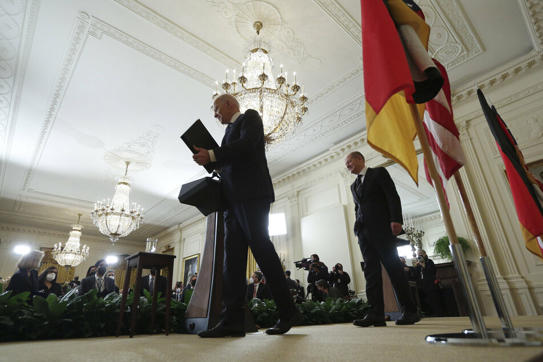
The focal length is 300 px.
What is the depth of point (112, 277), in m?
4.307
